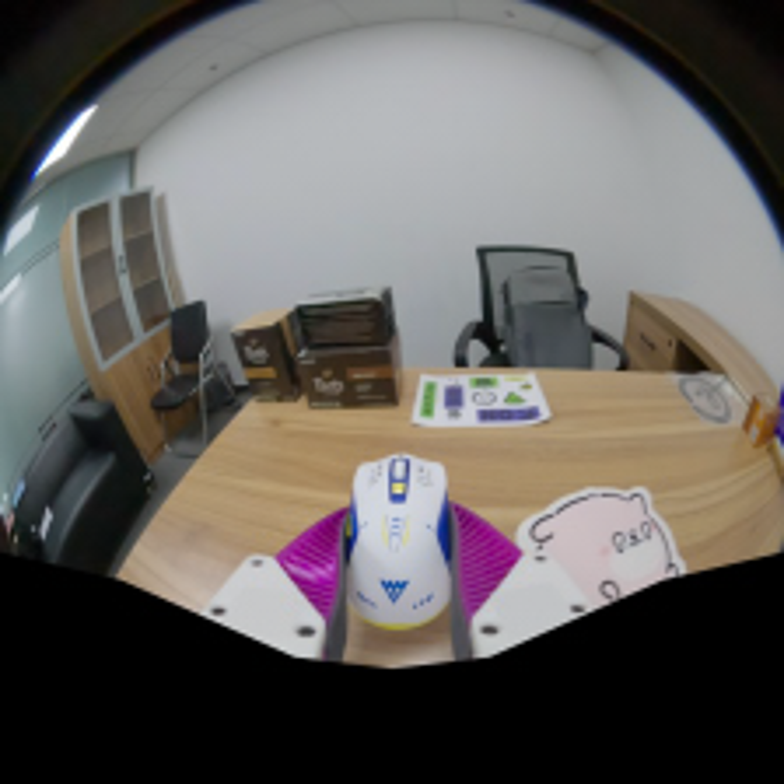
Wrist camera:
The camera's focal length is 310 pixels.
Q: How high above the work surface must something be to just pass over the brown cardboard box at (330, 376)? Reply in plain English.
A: The top of the brown cardboard box at (330, 376) is 4.0 inches above the work surface.
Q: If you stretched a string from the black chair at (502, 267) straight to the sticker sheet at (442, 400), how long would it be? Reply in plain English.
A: The distance from the black chair at (502, 267) to the sticker sheet at (442, 400) is 35.2 inches.
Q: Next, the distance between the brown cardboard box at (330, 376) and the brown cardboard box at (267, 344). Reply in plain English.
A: As the crow flies, the brown cardboard box at (330, 376) to the brown cardboard box at (267, 344) is 4.9 inches.
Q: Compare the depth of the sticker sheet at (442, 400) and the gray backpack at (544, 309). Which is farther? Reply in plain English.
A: Between the gray backpack at (544, 309) and the sticker sheet at (442, 400), the one that lies farther from the camera is the gray backpack.
